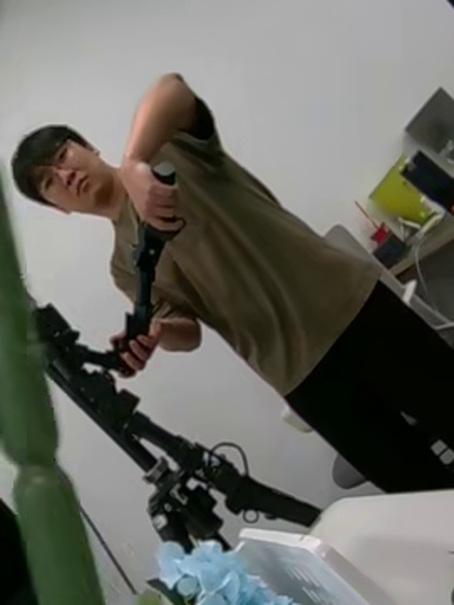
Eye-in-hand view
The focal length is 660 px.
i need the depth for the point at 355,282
139.0 centimeters
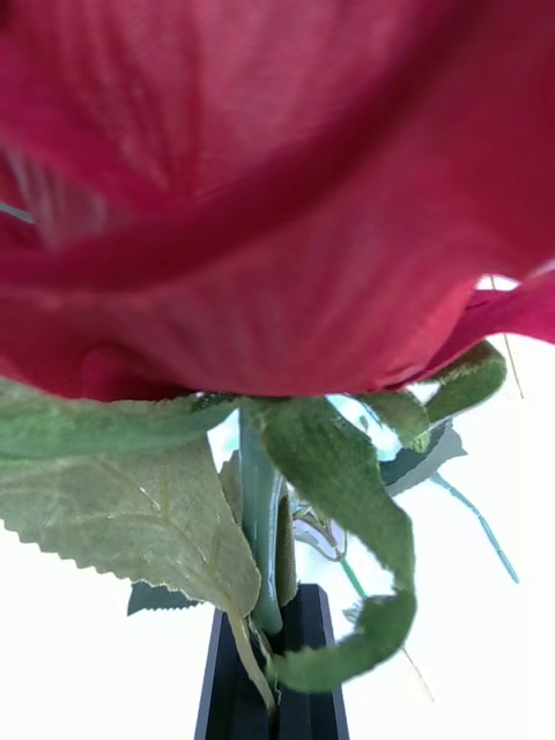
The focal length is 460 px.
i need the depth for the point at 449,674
31.8 centimeters
